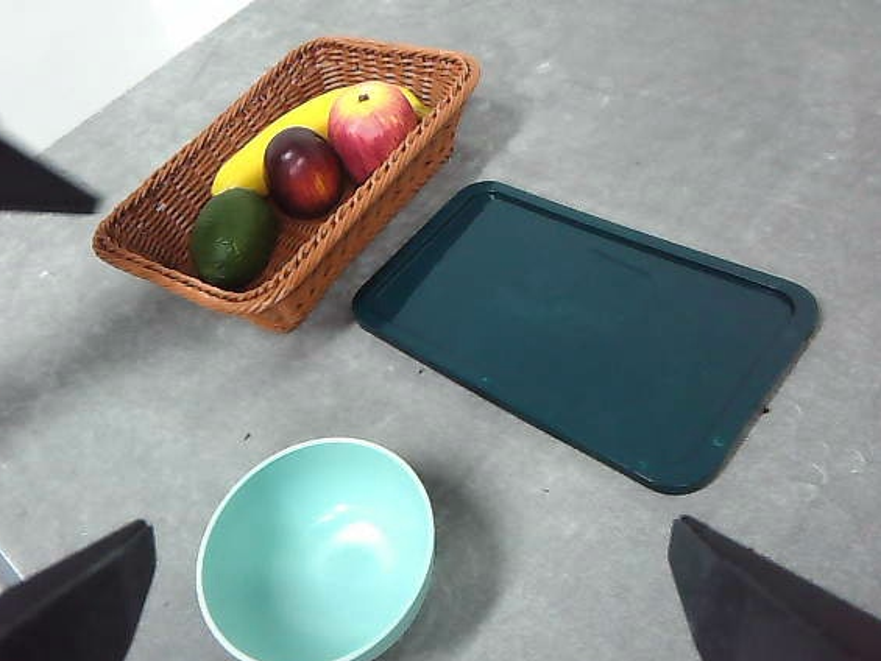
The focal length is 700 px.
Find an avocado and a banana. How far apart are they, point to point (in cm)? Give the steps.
Avocado: pixel (234, 233), depth ≈ 49.0 cm
Banana: pixel (240, 170), depth ≈ 55.9 cm
Offset in the image plane ≈ 6.4 cm
Depth offset = 55.9 - 49.0 = 6.9 cm
Total distance = √(offset in the image plane² + depth offset²) = √(6.4² + 6.9²) = 9.4 cm
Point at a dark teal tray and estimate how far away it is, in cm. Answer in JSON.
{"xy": [640, 346], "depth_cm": 42.9}
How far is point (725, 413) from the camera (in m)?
0.387
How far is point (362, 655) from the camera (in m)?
0.305
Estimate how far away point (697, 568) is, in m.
0.110
